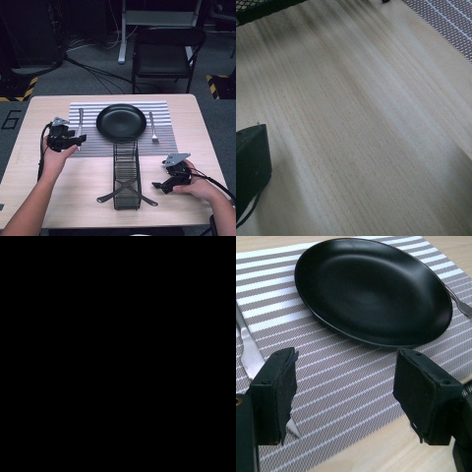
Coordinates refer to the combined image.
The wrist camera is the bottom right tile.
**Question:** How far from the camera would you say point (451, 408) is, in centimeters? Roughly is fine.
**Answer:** 8 cm

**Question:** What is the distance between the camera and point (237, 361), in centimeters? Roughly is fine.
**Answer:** 20 cm

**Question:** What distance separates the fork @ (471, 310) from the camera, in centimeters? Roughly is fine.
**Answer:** 34 cm

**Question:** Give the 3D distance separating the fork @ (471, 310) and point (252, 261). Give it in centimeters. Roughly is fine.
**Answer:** 33 cm

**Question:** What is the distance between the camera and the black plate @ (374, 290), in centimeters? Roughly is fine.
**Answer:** 31 cm

